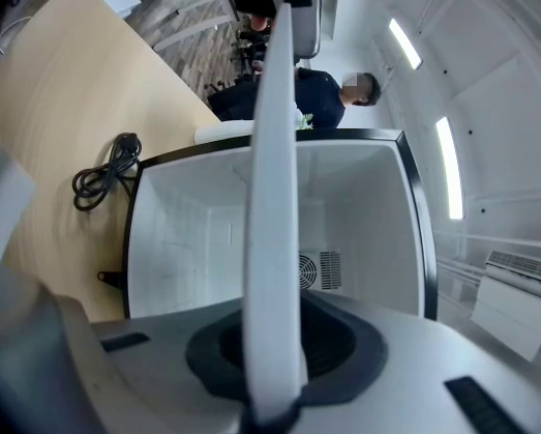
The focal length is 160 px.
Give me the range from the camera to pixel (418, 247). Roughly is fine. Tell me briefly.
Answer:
I'd say 13 cm.
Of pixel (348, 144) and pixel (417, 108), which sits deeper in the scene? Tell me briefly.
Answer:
My answer is pixel (417, 108).
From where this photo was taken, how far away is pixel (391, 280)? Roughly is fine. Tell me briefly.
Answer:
It's roughly 17 cm from the lens.
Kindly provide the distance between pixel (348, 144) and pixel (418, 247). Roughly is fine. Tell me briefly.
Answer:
roughly 15 cm
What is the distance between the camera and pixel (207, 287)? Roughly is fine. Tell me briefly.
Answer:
Roughly 39 cm from the viewpoint.
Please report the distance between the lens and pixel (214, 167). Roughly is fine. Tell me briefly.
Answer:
Around 23 cm.
